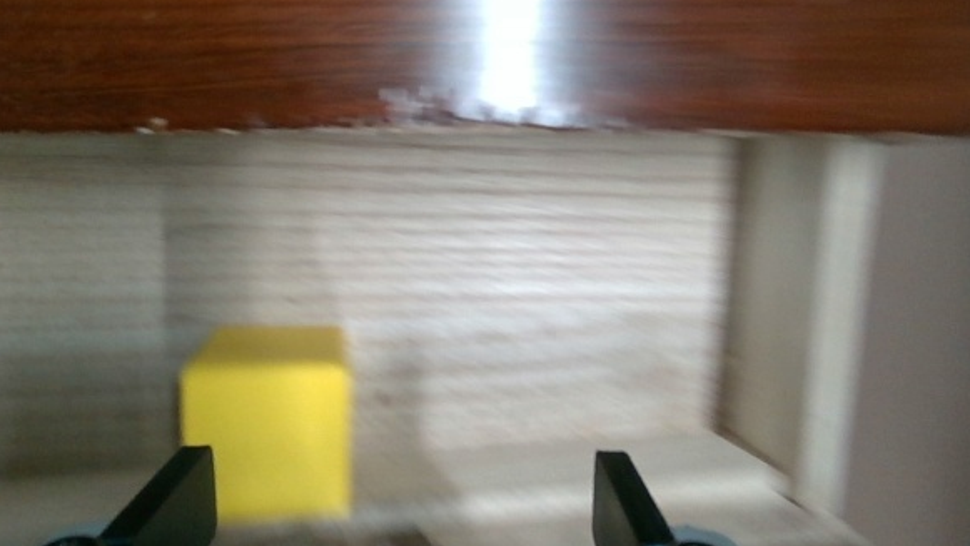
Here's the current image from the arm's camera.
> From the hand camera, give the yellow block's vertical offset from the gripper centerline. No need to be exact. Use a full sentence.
Viewed through the wrist-mounted camera, the yellow block is displaced vertically from the gripper's boresight by 1 cm up.
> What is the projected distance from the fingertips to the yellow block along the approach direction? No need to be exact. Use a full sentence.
The remaining forward travel before the fingers are even with the yellow block is 3 cm.
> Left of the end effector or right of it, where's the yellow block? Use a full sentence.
With the gripper as reference, the yellow block sits to the left.
